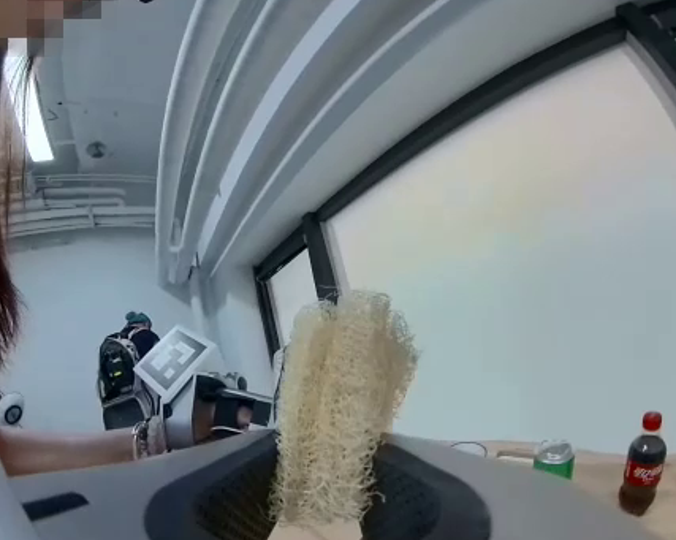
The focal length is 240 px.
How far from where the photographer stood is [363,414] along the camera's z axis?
81 mm

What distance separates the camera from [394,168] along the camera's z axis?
41.33 inches

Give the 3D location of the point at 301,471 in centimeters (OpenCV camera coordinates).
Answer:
(-1.3, 7.7, 7.2)

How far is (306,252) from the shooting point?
4.961ft

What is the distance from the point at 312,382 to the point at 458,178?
96.9 cm

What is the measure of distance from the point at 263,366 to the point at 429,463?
1913 mm

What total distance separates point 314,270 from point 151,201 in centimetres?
220.4

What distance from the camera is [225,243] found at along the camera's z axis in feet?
5.32

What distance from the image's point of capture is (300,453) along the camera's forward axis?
0.07 metres

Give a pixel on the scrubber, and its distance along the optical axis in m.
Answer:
[336, 403], 0.082 m

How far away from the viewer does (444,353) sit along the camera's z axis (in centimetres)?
86.8

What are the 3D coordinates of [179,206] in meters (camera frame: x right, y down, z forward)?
(-1.243, -0.548, 1.692)

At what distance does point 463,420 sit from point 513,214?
2.531 feet

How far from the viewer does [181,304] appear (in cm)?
230.9

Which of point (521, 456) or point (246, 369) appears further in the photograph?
point (246, 369)

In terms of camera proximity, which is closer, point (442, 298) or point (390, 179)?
point (442, 298)

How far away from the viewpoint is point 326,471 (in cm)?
7.2

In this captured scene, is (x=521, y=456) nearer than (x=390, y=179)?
Yes
